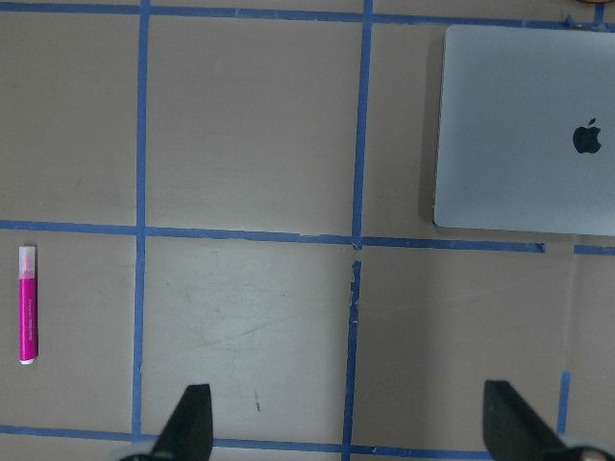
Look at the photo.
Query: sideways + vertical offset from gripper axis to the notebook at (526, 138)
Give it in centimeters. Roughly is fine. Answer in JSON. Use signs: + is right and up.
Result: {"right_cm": 22, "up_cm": 12}
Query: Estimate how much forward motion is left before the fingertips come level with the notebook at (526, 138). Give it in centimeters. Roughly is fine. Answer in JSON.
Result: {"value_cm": 32}
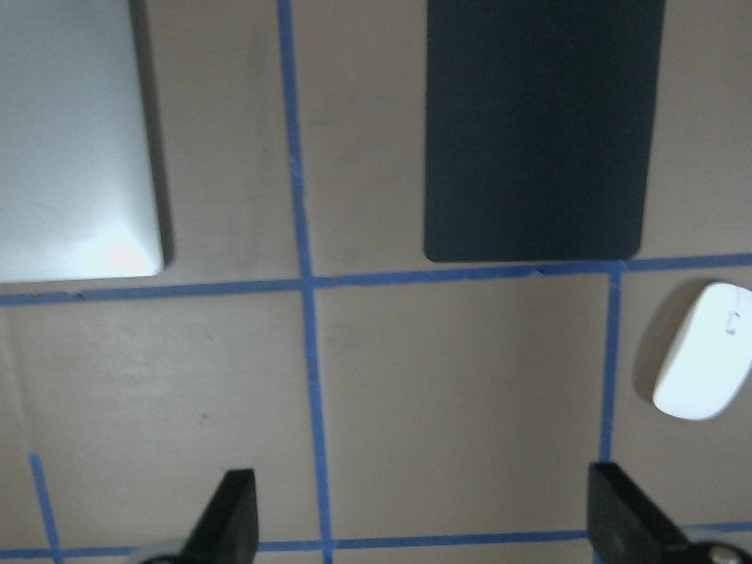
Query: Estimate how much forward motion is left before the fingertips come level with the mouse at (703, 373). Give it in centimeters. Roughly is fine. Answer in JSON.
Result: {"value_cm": 26}
